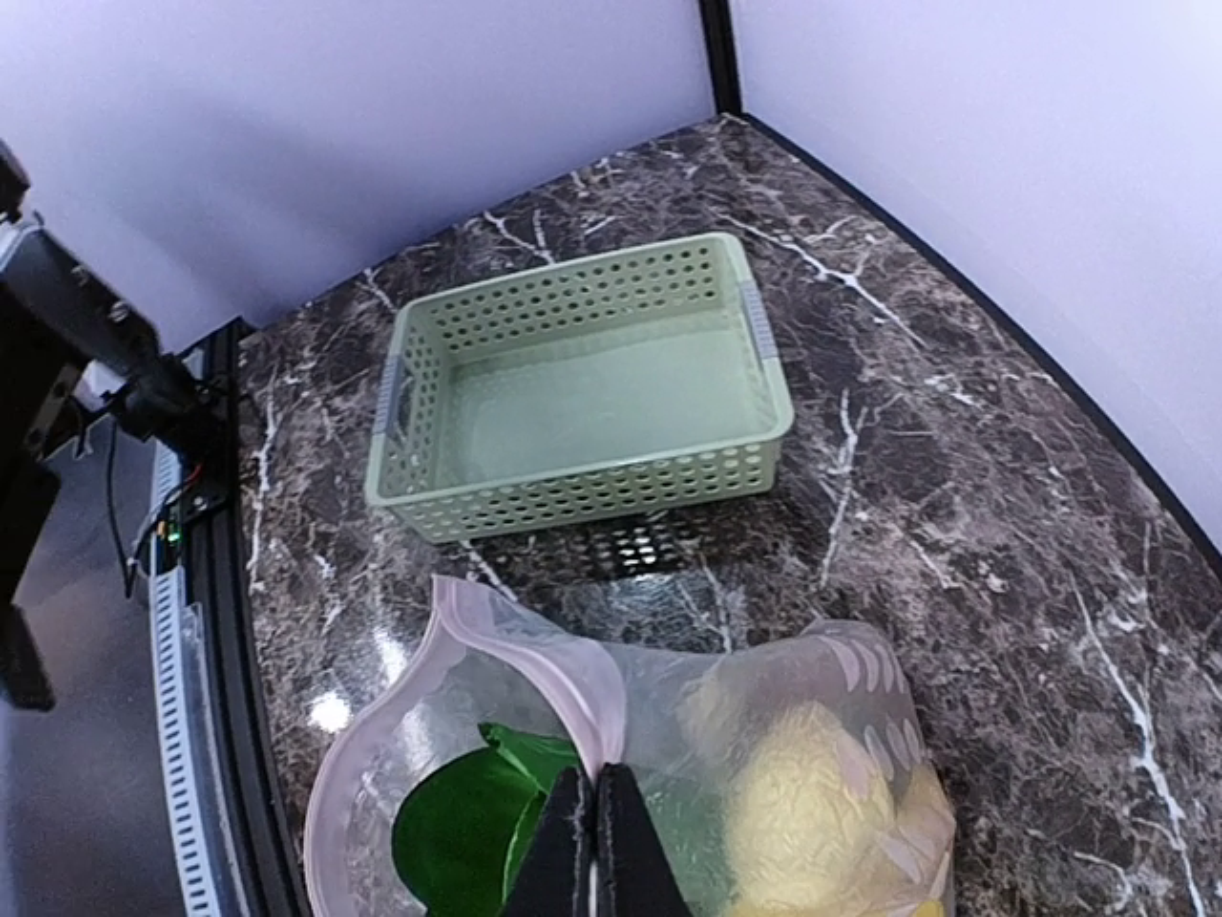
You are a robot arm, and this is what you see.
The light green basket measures 29 centimeters across.
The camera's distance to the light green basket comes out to 55 centimeters.
